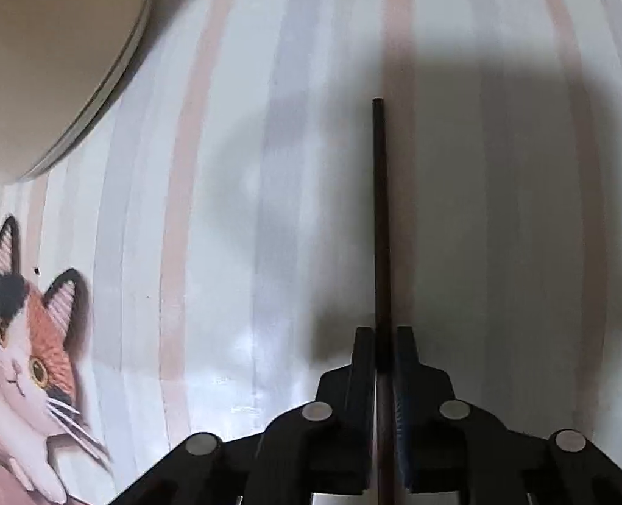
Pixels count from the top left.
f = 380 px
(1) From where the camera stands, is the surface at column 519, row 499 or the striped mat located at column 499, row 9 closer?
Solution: The surface at column 519, row 499.
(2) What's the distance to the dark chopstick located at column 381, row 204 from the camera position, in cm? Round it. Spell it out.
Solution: Fourteen centimetres.
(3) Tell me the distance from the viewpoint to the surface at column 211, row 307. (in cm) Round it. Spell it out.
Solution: Fourteen centimetres.
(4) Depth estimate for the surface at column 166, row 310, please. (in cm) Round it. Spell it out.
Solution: Fifteen centimetres.
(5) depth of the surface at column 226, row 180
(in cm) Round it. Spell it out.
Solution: Fifteen centimetres.
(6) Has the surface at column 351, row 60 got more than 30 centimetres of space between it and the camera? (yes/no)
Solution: No.
